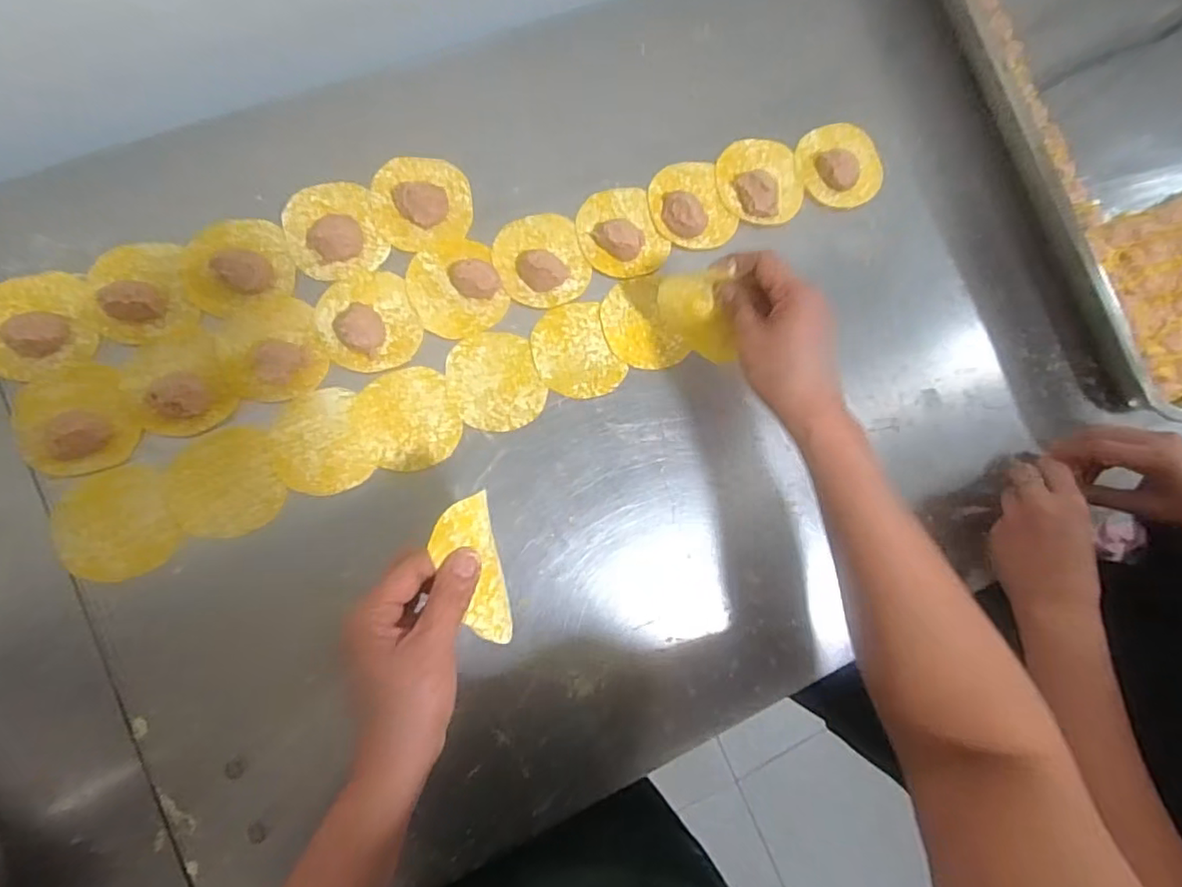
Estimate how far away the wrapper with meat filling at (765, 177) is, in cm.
54.3
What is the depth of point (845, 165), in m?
0.549
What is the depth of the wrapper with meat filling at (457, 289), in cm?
49.4
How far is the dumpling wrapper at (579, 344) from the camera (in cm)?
51.0
